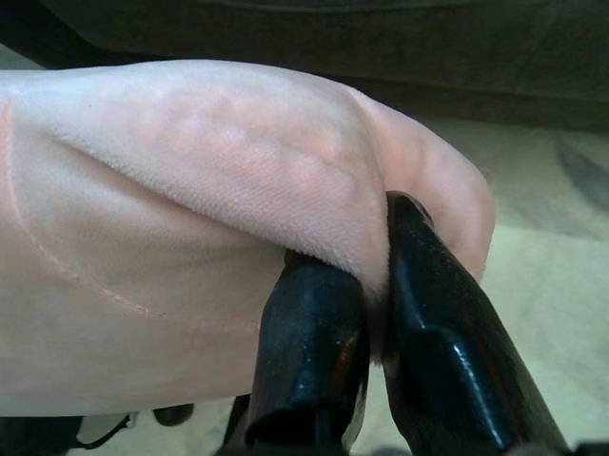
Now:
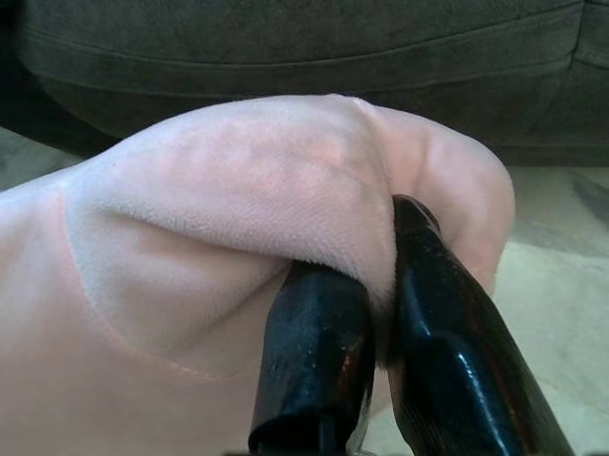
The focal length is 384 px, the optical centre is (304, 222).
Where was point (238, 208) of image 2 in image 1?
moved
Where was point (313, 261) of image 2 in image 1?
moved
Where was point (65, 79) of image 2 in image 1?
out of view
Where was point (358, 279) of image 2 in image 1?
moved
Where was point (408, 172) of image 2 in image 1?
moved
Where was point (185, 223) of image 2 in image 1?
moved
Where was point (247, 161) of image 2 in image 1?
moved
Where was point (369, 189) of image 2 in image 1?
moved
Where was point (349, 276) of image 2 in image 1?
moved
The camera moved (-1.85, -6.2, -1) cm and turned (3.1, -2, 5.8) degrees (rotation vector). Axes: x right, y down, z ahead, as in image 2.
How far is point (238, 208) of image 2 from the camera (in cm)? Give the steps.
In image 1: it moved, so can't triangulate
Depth by eye ≈ 6.7 cm
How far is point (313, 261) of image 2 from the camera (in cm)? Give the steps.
In image 1: it moved, so can't triangulate
Depth by eye ≈ 6.3 cm
